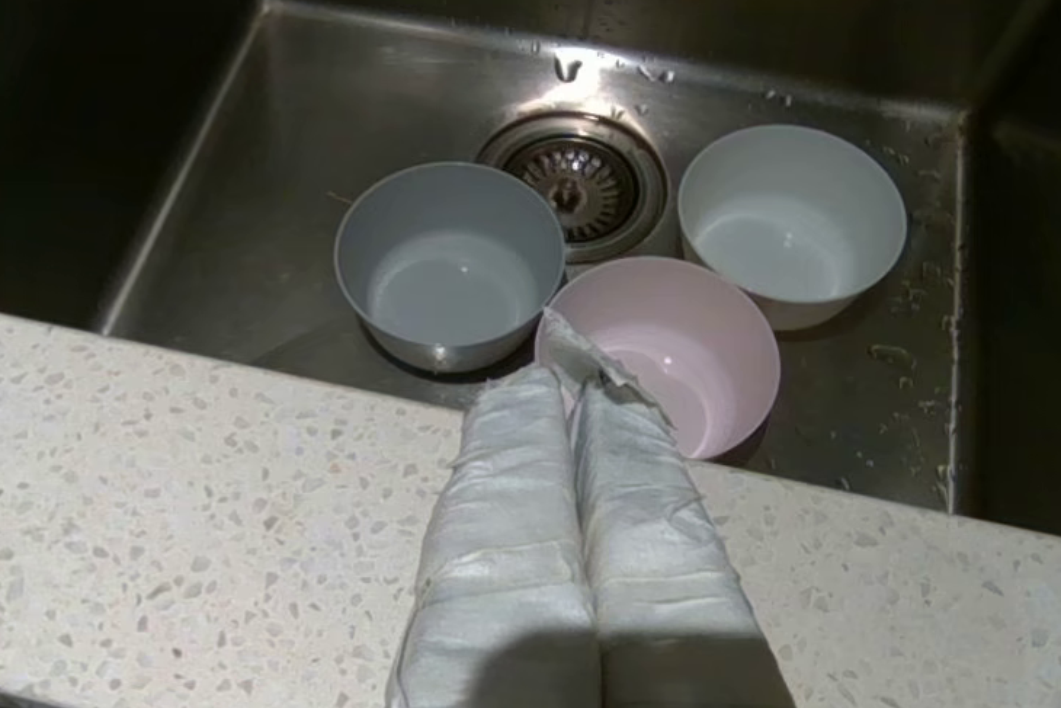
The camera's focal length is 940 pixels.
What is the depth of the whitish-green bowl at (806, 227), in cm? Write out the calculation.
Physical span ≈ 12.0 cm
Edge pixels: (711, 142), (872, 285)
Span in the image = √((872 − 711)² + (285 − 142)²) = 215 px
Depth = focal length × physical span ÷ span in the image = 940 × 12.0 ÷ 215 = 52.5 cm
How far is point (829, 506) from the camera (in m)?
0.226
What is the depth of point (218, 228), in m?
0.542
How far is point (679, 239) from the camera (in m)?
0.539
